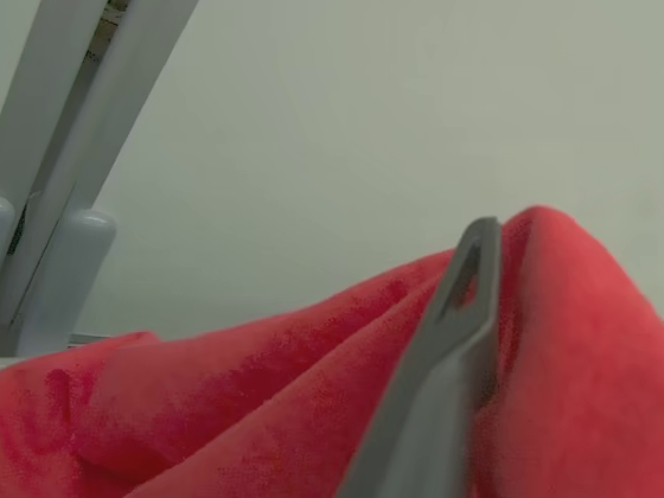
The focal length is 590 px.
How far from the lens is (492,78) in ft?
1.72

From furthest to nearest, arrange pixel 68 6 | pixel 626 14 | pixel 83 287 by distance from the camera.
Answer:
1. pixel 83 287
2. pixel 626 14
3. pixel 68 6

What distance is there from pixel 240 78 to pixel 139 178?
0.416 feet

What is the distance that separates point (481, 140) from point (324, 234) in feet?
0.63

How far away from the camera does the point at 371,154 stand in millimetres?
568

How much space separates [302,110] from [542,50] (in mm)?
229

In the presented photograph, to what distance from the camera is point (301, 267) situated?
0.67 m

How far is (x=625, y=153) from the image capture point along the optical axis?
2.098 feet

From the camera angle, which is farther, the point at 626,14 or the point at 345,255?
the point at 345,255

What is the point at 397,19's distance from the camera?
1.530 feet

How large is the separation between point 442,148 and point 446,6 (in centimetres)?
15.6

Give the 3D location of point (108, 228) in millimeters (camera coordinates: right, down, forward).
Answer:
(-185, -20, 567)

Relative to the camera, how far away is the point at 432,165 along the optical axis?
59.2cm

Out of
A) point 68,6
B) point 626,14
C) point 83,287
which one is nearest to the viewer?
point 68,6

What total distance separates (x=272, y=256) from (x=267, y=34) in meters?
0.25

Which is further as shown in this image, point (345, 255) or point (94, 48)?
point (345, 255)

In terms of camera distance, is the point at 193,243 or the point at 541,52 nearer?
the point at 541,52

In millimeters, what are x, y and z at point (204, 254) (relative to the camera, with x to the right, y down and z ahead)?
(-119, 4, 627)

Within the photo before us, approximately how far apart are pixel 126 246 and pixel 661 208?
65.3 cm

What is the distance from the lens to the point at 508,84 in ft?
1.75

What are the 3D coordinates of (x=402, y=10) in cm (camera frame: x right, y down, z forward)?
(5.4, -19.4, 46.0)

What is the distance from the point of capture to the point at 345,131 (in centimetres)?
54.4

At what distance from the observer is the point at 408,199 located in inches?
24.51
